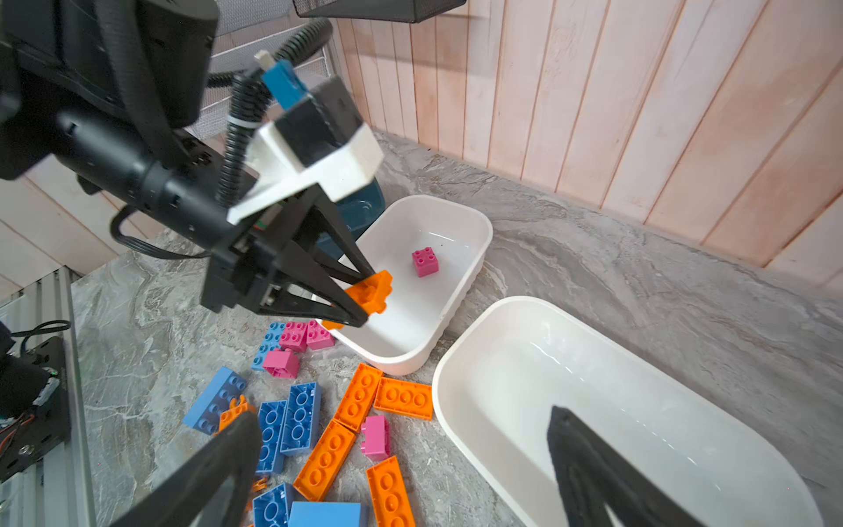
Pushed sideways the long way to the frame's border, which border does the blue lego seen at 226,387 hit, right or left?
Answer:
right
If the gripper moves left in the camera's view, relative to the orange brick seen at 329,454 is it heading toward it or away from it?
Answer:
toward it
After rotating the photo 90 degrees counterclockwise, is the blue lego seen at 226,387 lower or higher than the orange lego seen at 402,398?
Answer:
lower
